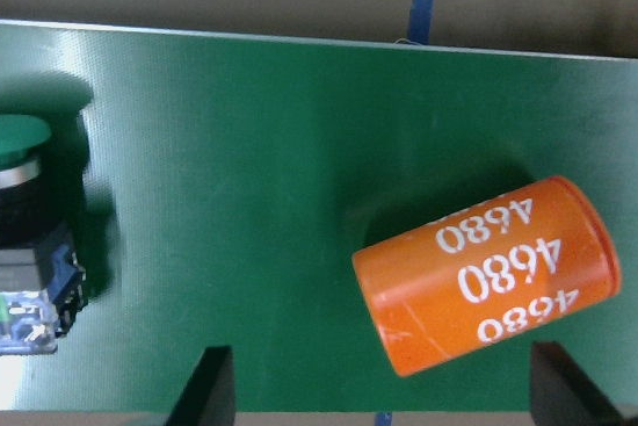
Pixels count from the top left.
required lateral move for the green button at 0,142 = left
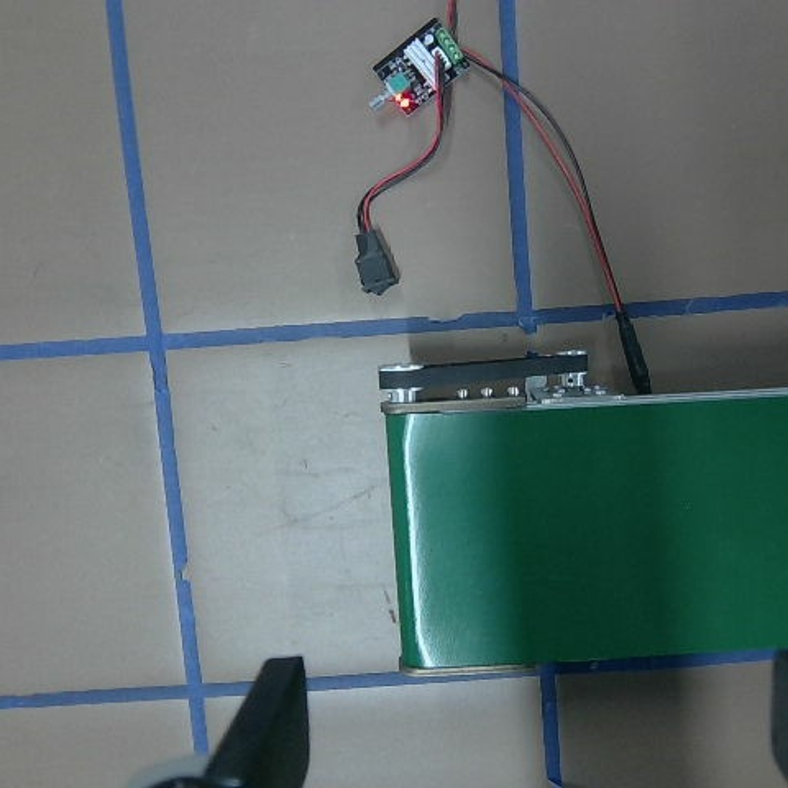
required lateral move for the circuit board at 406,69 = left
